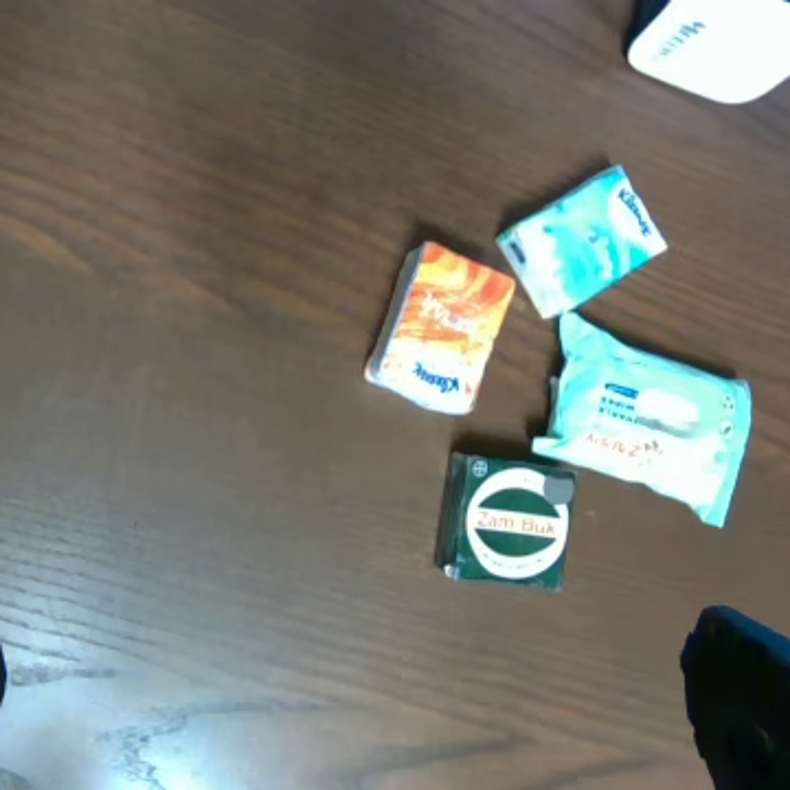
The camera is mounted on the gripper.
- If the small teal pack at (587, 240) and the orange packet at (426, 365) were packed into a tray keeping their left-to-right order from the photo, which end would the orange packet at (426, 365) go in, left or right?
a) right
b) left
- b)
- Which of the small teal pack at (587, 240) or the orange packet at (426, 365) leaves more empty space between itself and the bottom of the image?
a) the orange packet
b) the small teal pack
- b)
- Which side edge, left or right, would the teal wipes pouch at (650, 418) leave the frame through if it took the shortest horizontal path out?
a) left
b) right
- b)
